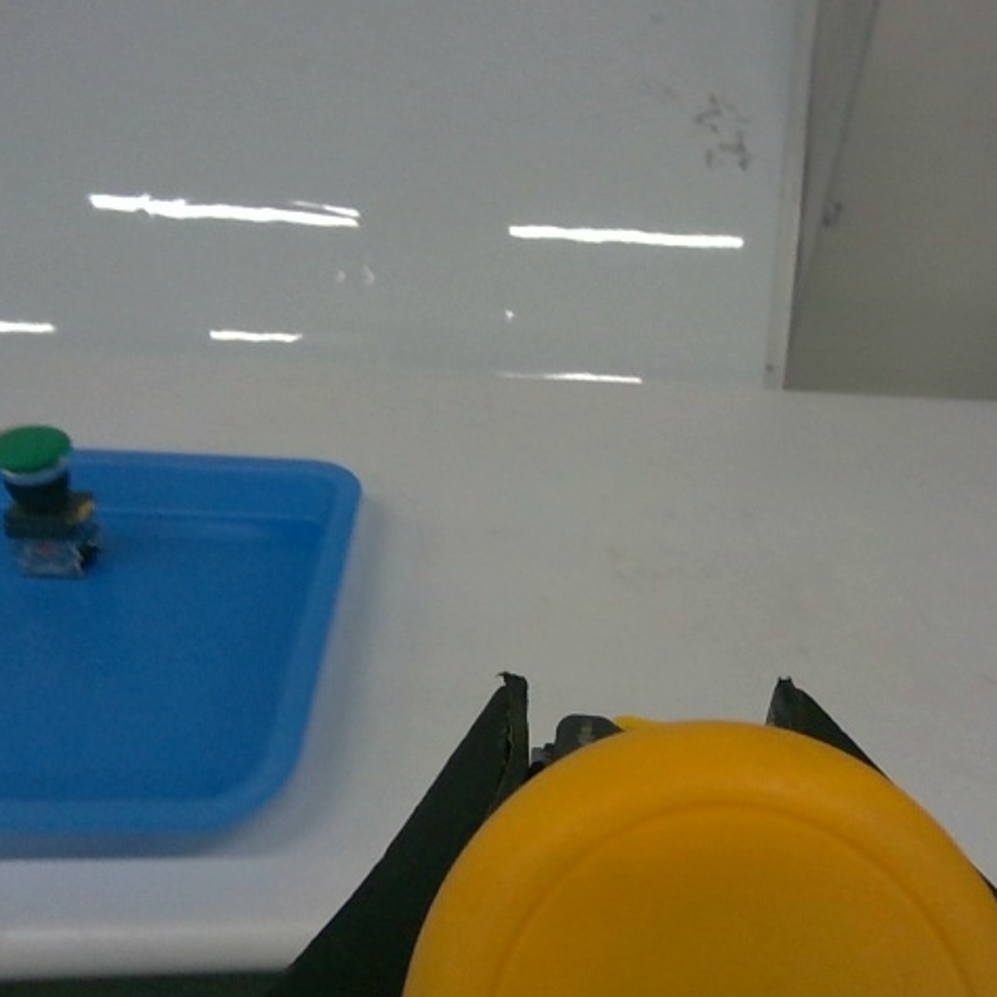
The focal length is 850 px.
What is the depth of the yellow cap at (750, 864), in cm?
7.1
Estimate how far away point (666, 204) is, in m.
0.723
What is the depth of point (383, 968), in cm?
6.0
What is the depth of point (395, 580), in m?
0.487
